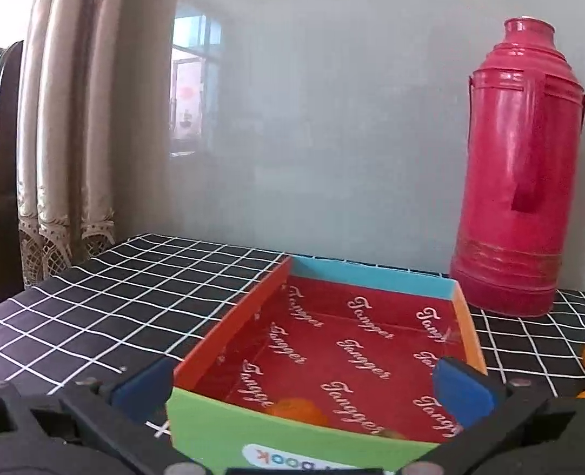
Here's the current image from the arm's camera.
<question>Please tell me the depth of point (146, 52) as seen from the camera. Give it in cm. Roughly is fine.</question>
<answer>66 cm.</answer>
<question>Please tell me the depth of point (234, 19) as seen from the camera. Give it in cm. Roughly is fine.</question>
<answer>61 cm.</answer>
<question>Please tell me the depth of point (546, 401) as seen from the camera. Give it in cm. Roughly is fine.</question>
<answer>8 cm.</answer>
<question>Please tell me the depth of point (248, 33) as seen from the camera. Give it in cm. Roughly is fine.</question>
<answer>60 cm.</answer>
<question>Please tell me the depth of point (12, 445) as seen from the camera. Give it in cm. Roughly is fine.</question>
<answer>5 cm.</answer>
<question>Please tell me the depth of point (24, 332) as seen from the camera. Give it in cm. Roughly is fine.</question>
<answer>32 cm.</answer>
